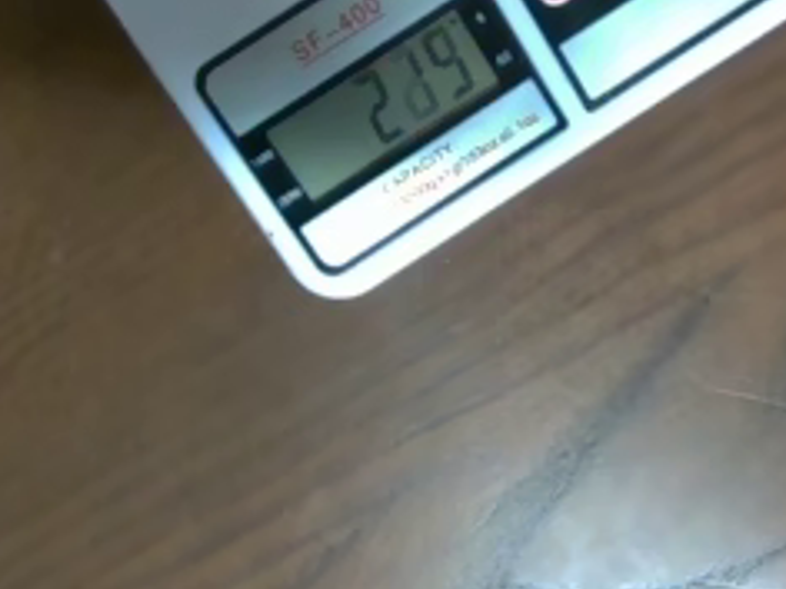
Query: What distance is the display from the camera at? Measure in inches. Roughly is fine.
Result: 10 inches
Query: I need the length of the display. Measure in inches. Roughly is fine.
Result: 2 inches
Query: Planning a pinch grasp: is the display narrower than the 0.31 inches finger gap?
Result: no
